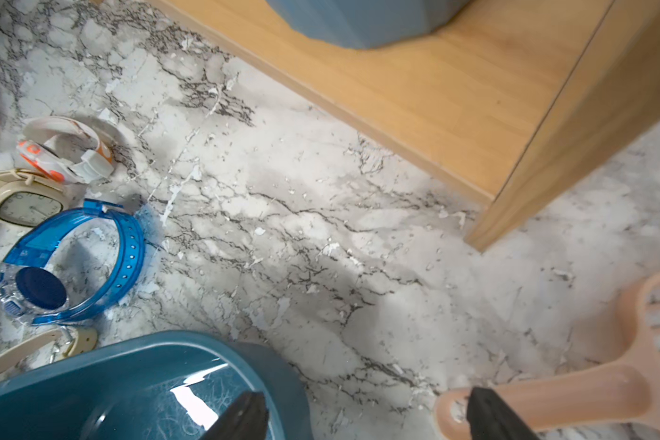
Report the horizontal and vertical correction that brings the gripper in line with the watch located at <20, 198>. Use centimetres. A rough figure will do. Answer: left 22 centimeters and up 1 centimeter
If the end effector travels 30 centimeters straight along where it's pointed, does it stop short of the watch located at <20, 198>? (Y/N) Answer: N
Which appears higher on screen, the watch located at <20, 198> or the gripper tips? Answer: the watch located at <20, 198>
